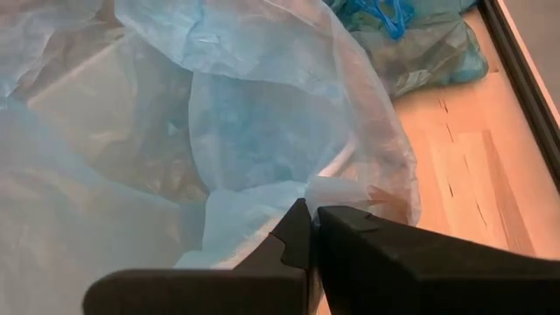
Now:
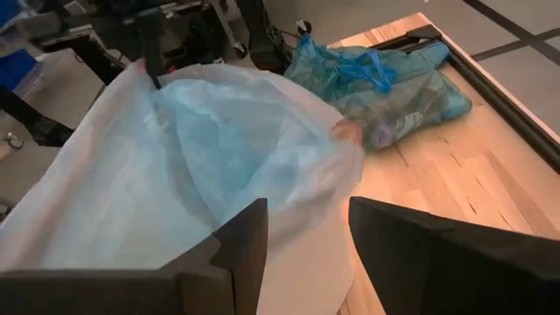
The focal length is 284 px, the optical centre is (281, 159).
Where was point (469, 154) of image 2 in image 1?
[465, 128]
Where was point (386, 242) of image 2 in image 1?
on the gripper
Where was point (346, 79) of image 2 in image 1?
[353, 8]
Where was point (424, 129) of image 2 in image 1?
[427, 90]
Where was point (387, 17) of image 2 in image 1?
out of view
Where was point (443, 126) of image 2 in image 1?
[448, 89]
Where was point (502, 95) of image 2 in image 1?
[525, 65]
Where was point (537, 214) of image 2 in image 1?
[512, 208]
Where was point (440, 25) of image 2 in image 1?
out of view
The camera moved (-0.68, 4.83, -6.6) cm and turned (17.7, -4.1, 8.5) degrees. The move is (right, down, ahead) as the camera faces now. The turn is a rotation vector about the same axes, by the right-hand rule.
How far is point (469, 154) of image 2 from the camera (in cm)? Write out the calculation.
In image 1: (465, 128)
Lens distortion: small
Without the rotation = (465, 128) rotated by (-17.7, 4.1, -8.5) degrees = (495, 187)
Disparity in y = 187 − 154 = 33 px
Pixels from centre = 187 − 159 = 28 px
Depth = (focal length × move down − pixels from centre × move ahead) ÷ disparity = (284 × 4.83 − 28 × (-6.6)) ÷ 33 = (1371.72 − (-184.8)) ÷ 33 = 1556.52 ÷ 33 = 47.2 cm
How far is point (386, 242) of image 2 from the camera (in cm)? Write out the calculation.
In image 1: it moves with the camera, so can't triangulate
Estimated depth ≈ 7.7 cm
